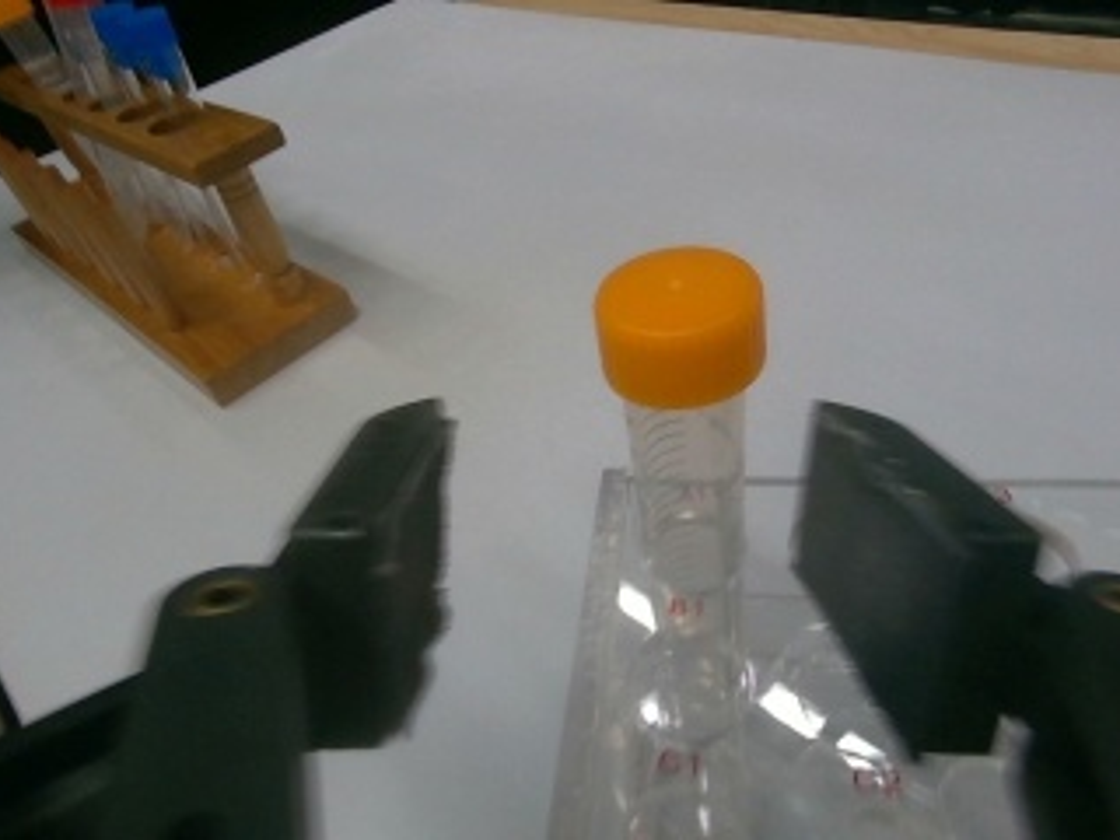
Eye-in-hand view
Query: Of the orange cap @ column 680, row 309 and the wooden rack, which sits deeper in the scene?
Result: The wooden rack.
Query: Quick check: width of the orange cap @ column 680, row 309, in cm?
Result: Approximately 1.9cm.
